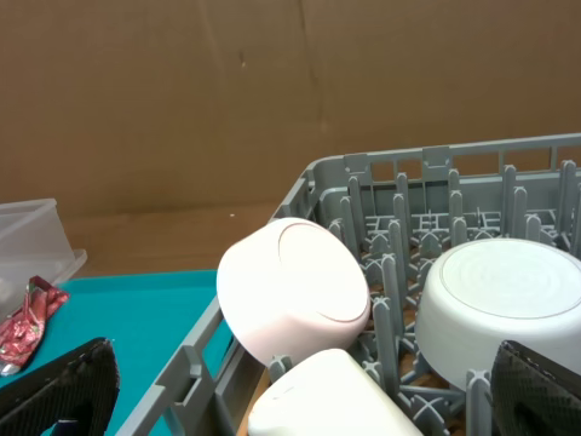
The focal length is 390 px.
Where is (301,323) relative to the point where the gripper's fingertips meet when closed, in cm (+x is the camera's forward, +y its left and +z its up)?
(13.5, -0.4, -2.7)

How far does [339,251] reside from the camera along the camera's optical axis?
11.81 inches

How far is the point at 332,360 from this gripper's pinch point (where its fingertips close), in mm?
100

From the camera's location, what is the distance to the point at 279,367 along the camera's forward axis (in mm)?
220

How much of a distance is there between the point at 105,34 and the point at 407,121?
0.486m

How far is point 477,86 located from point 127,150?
57.9 centimetres

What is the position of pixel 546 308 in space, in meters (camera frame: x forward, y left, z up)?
(0.206, -0.138, -0.049)

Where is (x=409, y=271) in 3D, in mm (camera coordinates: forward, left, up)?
(394, -121, -54)

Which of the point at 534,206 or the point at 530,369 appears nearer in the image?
the point at 530,369

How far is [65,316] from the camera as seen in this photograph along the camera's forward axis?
47.8 centimetres

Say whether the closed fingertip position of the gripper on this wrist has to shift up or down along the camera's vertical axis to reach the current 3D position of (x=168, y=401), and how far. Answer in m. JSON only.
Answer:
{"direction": "down", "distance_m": 0.064}

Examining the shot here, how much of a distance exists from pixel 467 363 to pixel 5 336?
454 millimetres

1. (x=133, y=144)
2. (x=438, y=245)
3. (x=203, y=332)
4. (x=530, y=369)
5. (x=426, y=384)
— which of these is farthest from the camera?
(x=133, y=144)

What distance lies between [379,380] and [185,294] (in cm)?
27.0

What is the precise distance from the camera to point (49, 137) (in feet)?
2.454

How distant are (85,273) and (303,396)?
1.657 feet

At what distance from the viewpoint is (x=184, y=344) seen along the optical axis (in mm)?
236

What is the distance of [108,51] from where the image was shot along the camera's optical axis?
63.2cm

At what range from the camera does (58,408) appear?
75mm

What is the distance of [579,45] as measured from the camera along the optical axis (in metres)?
0.466

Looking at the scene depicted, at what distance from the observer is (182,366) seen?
231 millimetres

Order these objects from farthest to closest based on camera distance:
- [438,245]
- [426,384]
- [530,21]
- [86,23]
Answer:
[86,23] → [530,21] → [438,245] → [426,384]

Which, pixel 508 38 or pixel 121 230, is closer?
pixel 508 38

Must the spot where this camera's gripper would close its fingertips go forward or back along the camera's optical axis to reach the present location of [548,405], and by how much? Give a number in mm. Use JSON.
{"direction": "back", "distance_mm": 23}

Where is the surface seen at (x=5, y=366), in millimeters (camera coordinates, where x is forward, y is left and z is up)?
(403, 288, -150)

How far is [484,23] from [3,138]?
868 millimetres

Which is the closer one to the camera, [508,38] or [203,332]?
[203,332]
